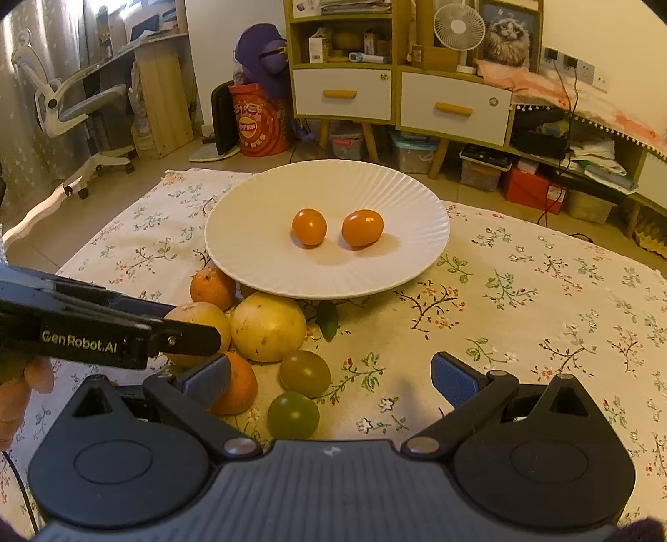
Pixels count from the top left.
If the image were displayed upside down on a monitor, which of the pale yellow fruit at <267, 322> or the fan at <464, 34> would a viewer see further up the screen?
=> the pale yellow fruit
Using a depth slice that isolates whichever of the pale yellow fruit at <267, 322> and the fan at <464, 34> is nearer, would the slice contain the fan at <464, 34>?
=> no
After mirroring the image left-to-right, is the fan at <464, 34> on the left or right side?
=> left
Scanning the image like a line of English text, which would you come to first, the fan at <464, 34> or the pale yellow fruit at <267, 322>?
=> the pale yellow fruit
